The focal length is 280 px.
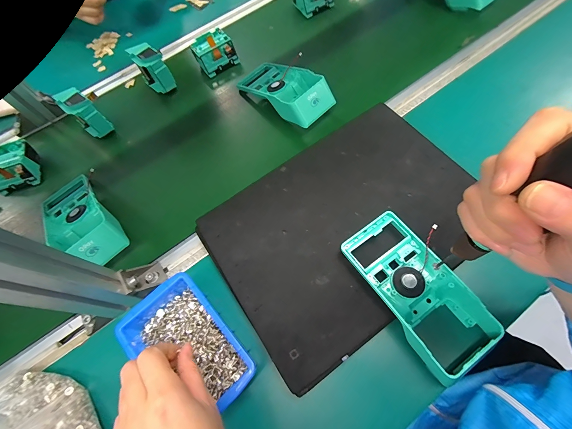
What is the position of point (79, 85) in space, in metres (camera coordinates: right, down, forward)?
(-0.440, -0.275, 0.592)

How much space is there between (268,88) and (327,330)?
416 mm

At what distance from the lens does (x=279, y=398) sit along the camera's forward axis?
35.2 centimetres

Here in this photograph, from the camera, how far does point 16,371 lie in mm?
355

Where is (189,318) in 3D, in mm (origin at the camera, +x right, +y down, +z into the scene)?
(-119, 128, 342)

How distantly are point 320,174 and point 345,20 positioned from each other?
1.376 ft

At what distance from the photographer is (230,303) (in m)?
0.38

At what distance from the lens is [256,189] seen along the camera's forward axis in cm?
39.7

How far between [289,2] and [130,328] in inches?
27.43

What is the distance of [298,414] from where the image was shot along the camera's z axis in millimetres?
351

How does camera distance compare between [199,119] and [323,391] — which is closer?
[323,391]

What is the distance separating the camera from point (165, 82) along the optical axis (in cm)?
53.2

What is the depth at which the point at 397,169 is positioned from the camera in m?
0.39

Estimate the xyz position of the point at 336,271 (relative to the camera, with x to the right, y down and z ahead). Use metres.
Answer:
(0.061, 0.070, 0.341)

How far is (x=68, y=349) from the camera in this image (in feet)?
1.19

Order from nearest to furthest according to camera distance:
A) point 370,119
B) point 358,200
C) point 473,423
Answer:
point 473,423
point 358,200
point 370,119

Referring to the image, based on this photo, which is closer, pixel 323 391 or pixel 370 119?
pixel 323 391

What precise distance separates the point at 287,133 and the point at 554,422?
0.46 m

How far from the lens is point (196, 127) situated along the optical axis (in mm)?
545

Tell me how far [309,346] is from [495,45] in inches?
24.07

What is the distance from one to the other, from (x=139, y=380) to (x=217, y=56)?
0.55m

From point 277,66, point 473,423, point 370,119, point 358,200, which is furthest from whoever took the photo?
point 277,66
